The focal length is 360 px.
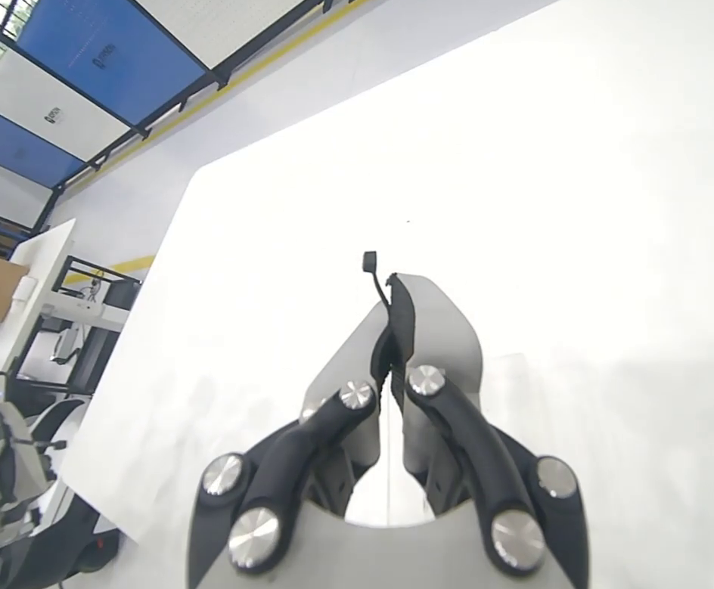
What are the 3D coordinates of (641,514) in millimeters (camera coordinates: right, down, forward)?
(149, 115, 156)

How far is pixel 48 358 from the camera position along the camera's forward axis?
2383 millimetres

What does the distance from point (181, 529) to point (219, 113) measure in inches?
105.53

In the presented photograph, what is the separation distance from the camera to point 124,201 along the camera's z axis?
2.89m

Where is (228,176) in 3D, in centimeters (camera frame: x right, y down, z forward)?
(-20.9, -20.0, 61.7)

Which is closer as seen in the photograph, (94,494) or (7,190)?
(94,494)

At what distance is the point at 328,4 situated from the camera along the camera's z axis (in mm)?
2120

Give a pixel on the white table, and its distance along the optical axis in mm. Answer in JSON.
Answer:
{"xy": [591, 226], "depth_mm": 225}

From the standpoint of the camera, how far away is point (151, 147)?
9.893 ft

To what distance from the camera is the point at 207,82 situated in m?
2.73

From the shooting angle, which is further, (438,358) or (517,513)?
(438,358)

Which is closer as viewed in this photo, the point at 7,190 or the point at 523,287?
the point at 523,287

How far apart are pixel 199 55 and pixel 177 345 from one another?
9.266ft

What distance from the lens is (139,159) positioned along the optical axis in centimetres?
308.3

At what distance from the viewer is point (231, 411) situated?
0.39 meters

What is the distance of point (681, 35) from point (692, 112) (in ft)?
0.24

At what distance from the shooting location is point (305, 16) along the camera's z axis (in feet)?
7.37

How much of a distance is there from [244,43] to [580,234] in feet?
9.53
